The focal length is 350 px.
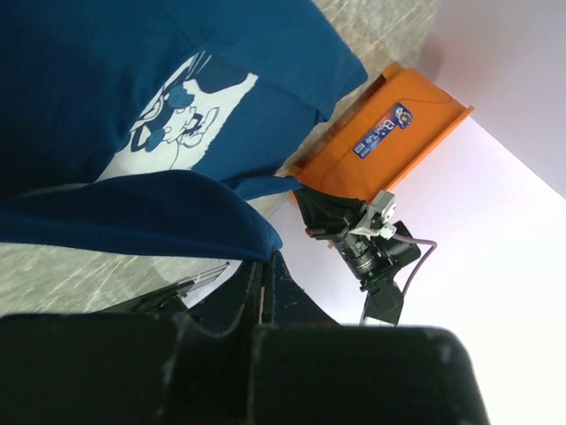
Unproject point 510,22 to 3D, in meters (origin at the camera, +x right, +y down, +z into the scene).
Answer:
(0.330, -0.277, 0.494)

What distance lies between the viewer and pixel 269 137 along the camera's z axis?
0.47 metres

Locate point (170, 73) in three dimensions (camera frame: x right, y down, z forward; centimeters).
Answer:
(-7.5, -9.4, 23.1)

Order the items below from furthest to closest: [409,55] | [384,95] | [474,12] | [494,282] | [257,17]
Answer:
[494,282] > [409,55] > [384,95] > [474,12] > [257,17]

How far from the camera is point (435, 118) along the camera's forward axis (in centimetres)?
61.1

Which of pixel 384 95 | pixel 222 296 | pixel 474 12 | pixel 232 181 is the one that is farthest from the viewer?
pixel 384 95

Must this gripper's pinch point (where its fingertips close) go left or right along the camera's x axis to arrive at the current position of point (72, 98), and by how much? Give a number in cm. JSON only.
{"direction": "left", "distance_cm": 11.2}

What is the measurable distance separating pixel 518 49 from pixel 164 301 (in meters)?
0.75

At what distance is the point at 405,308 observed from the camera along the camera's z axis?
0.87 meters

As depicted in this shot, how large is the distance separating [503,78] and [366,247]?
0.39m

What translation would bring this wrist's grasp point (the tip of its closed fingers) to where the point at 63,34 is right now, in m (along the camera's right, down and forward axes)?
(-0.097, -0.103, 0.013)

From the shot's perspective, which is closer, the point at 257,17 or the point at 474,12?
the point at 257,17

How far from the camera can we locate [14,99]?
0.17 m

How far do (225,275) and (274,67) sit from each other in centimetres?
76.8

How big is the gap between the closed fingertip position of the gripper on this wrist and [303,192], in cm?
44.5

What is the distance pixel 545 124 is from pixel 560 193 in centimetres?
25.1

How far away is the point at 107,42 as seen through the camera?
7.15 inches

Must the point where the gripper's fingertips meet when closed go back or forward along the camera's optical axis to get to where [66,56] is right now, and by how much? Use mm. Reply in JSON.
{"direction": "forward", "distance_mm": 22}

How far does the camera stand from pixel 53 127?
0.655 ft

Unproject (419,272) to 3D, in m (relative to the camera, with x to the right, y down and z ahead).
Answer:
(0.345, 0.144, 0.863)

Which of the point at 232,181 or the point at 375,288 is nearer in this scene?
the point at 232,181

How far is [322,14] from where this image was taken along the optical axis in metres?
0.33

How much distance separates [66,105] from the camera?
0.19 metres

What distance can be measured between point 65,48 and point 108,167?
11.5 cm

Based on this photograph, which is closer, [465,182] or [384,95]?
[384,95]

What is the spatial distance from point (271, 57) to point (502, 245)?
76.7 centimetres

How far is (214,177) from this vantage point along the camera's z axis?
1.441 ft
